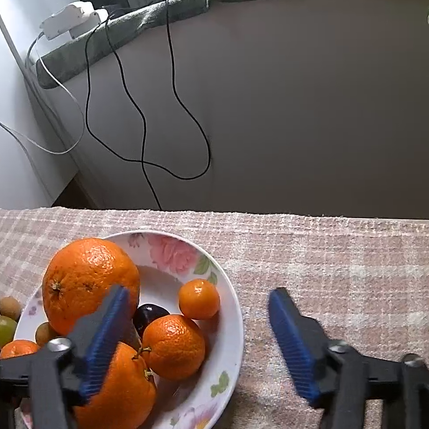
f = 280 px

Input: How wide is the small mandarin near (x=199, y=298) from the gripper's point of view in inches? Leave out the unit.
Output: 0.9
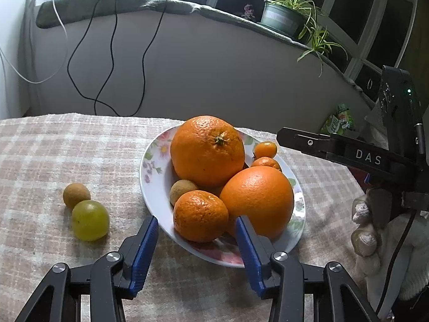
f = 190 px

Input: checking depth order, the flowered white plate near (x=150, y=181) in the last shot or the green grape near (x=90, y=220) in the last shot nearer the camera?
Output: green grape
